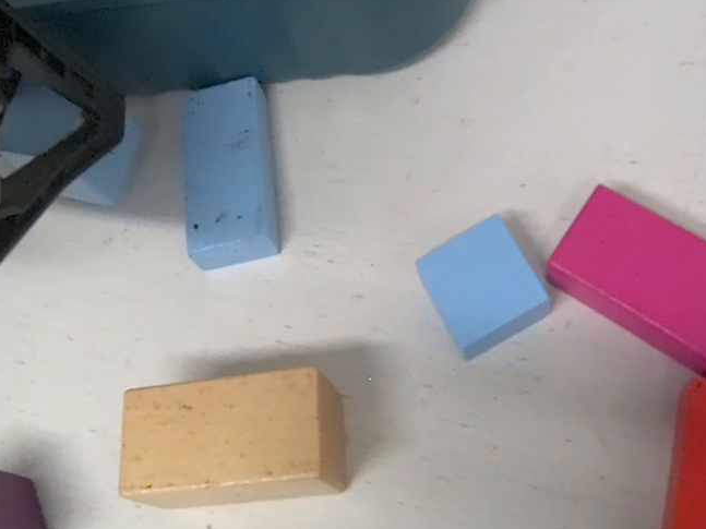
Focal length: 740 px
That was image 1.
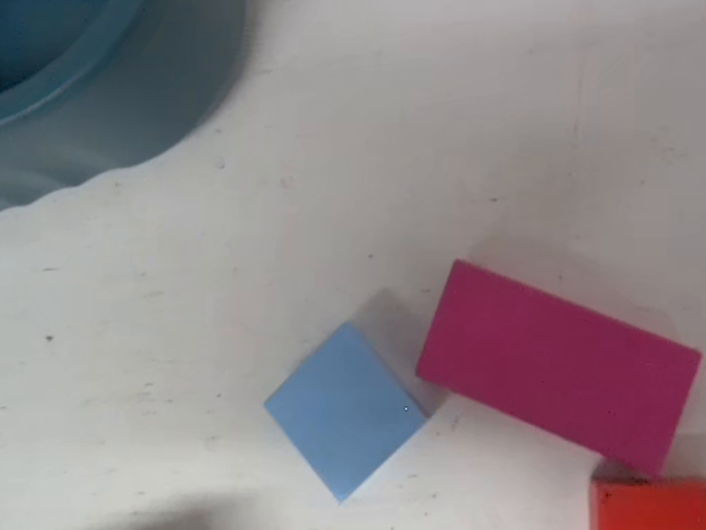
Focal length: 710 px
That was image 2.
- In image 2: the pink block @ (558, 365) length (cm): 6.0
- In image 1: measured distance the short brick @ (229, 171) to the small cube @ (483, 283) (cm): 9.4
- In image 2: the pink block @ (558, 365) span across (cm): 2.8
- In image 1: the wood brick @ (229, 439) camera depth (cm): 20.6
